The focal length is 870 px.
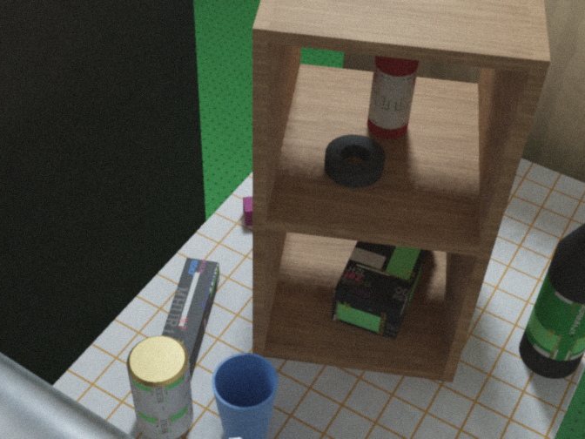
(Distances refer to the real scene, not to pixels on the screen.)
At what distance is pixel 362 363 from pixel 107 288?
0.76 metres

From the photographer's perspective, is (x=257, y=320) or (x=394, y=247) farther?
(x=394, y=247)

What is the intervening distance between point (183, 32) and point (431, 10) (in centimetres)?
85.9

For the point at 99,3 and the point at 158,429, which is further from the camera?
the point at 99,3

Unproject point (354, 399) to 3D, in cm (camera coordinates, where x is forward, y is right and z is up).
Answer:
(105.1, 7.5, -21.7)

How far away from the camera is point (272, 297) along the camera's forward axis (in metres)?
1.12

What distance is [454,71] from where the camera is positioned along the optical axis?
138.3 centimetres

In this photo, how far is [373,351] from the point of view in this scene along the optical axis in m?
1.08

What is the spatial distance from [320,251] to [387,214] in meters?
0.28

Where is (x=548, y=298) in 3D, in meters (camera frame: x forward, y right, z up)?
(1.003, 0.295, -0.091)

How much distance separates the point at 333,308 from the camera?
1098mm

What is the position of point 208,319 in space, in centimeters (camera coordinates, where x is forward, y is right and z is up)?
(112.3, -10.8, -12.8)

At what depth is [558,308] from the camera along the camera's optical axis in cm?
99.4

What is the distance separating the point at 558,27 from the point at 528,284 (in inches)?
14.59

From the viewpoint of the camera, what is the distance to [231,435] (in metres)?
0.98

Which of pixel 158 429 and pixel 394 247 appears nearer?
pixel 158 429

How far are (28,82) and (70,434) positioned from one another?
85.3 cm

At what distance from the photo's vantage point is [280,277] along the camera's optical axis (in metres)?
1.16

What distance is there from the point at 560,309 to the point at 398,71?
0.33 metres

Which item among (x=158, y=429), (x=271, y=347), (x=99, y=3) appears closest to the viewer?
(x=158, y=429)

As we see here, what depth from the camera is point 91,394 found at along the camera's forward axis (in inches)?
41.13

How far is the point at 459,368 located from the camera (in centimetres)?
108.6

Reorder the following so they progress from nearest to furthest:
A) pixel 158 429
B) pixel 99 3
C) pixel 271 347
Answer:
pixel 158 429 < pixel 271 347 < pixel 99 3
